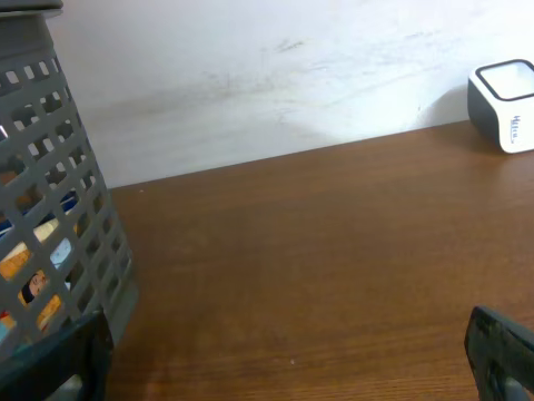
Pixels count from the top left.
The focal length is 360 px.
Prompt: What advance is still needed to bring the fingertips level with the grey basket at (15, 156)? Round it. Don't use digits.
Response: Fifteen centimetres

Prompt: How far do I shift left or right to line up with the grey basket? Round it. Don't use digits.
Response: Left eighteen centimetres

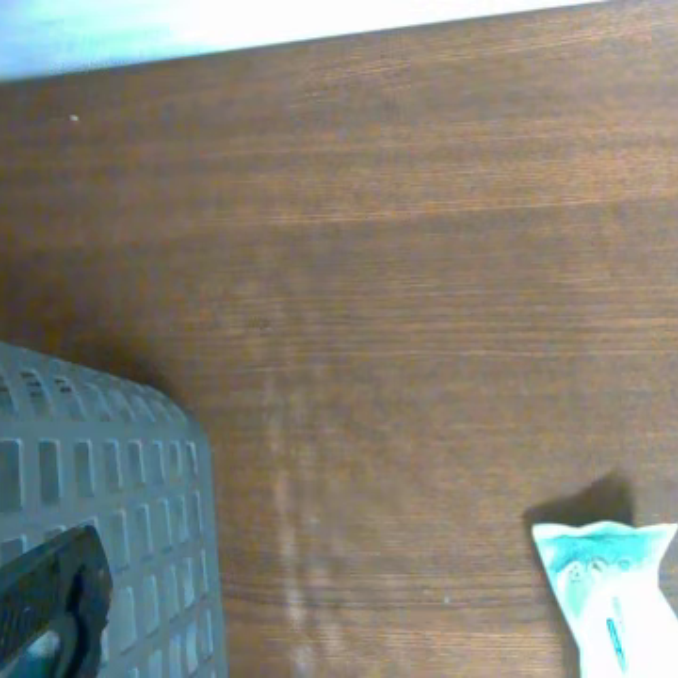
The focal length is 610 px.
Prompt: What advance is still needed to bring the fingertips level with the packet at (601, 558)? Round it. Don't use digits.
Response: Twenty centimetres

Prompt: How far do I shift left or right to line up with the packet at (601, 558)? Round it. Don't use digits.
Response: Right eleven centimetres

